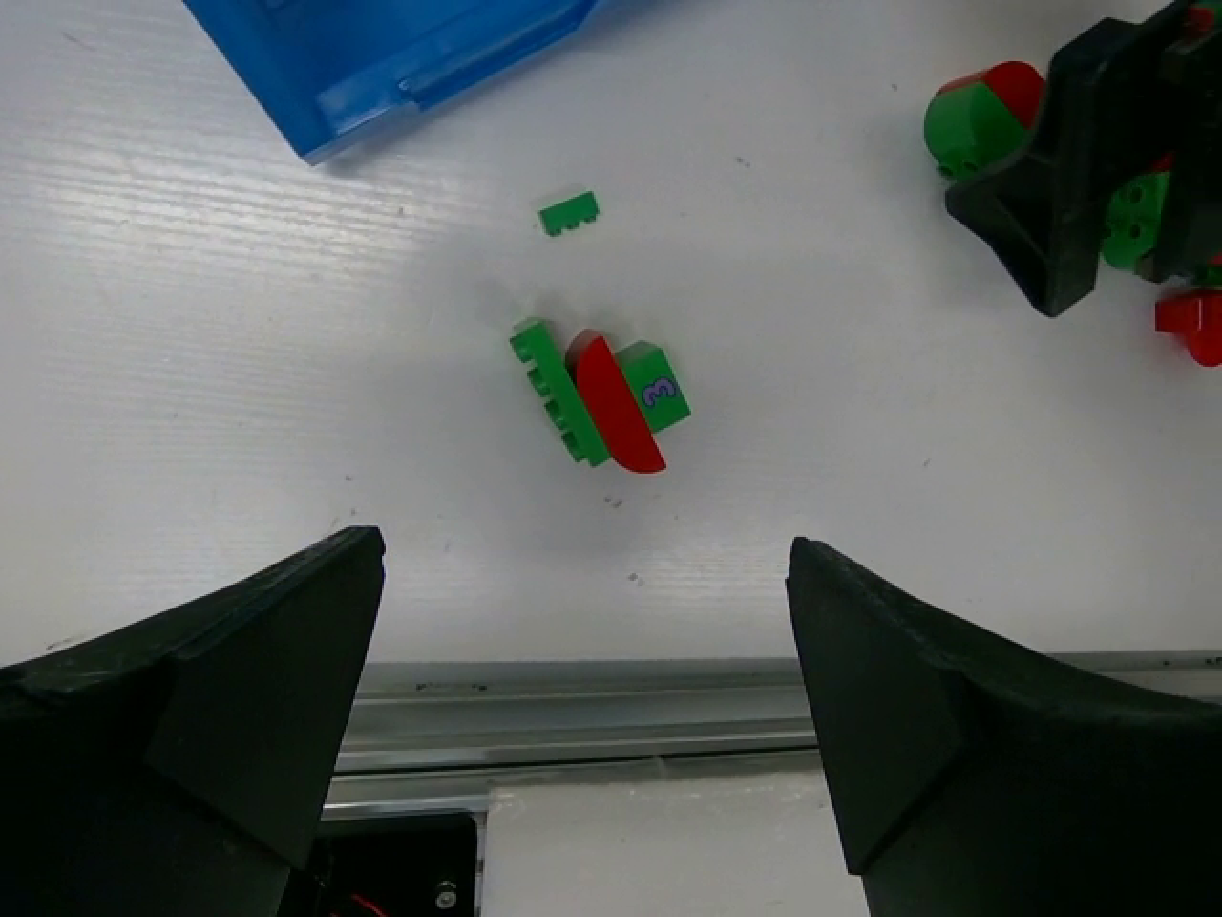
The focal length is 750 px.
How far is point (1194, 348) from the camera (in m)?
0.383
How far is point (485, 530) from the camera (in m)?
0.343
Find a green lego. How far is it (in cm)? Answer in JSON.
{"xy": [642, 362], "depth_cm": 30.7}
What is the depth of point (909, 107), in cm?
33.4
